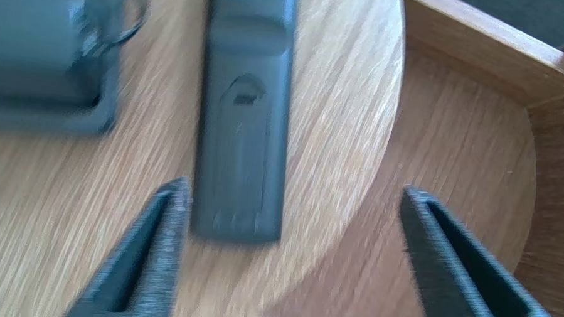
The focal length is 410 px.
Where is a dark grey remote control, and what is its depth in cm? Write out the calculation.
Pixel: (238, 202)
Opposite edges: (202, 104), (288, 110)
Size in the image = √((288 − 202)² + (110 − 104)²) = 86 px
Real size ≈ 4.4 cm
Depth = focal length × real size / size in the image = 410 × 4.4 / 86 = 21.0 cm
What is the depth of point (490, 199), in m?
0.335
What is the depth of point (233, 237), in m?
0.210
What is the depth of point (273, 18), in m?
0.204
